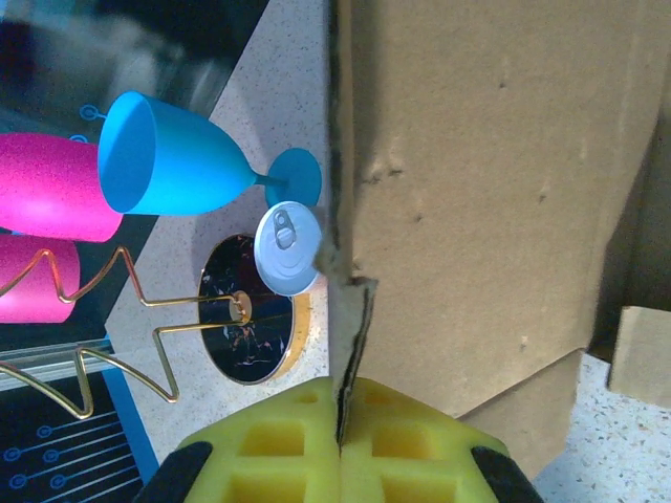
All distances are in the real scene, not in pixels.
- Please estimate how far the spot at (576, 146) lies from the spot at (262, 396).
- 37.2 centimetres
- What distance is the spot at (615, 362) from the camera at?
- It's about 19.5 centimetres away.
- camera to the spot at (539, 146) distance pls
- I'd estimate 14.1 centimetres.
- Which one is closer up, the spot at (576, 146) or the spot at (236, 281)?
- Should be the spot at (576, 146).
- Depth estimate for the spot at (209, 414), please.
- Maybe 48.1 centimetres.
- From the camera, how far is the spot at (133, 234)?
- About 56.1 centimetres from the camera.
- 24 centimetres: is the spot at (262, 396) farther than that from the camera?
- yes
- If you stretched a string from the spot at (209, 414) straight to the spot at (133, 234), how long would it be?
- About 26.5 centimetres, straight-line.
